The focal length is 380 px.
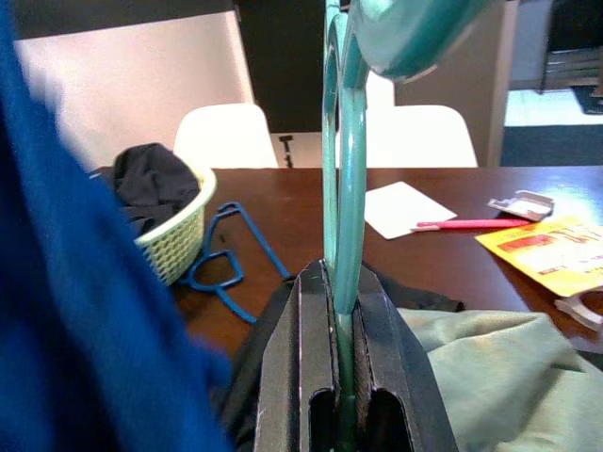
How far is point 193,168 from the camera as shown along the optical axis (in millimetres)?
507

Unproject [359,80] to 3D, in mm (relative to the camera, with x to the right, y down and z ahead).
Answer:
(11, -27, 73)

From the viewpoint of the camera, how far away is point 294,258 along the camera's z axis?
45.9 cm

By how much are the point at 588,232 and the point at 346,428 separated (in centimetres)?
43.0

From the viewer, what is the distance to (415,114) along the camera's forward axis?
29.81 inches

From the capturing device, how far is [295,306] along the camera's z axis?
0.08 m

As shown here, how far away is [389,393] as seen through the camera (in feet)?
0.21

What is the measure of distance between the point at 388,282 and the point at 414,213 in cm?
16.4

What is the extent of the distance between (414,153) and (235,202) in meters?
0.37

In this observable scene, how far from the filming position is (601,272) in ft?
1.09

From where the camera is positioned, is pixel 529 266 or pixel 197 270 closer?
pixel 529 266

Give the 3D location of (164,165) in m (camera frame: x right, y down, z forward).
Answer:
(-0.192, -0.079, 0.540)

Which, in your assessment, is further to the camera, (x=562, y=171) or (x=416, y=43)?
(x=562, y=171)

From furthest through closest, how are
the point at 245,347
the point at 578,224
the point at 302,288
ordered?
1. the point at 578,224
2. the point at 245,347
3. the point at 302,288

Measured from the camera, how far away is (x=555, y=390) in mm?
210

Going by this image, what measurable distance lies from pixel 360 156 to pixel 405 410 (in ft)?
0.14

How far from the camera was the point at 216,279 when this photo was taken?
445 millimetres

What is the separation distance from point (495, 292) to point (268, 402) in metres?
0.35

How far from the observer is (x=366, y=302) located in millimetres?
81

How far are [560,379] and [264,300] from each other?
26.3 cm

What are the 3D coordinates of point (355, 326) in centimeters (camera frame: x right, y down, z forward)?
(1.1, 2.1, 7.7)

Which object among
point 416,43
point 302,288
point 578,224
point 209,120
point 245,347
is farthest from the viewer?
point 209,120

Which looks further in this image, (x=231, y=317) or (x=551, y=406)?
(x=231, y=317)
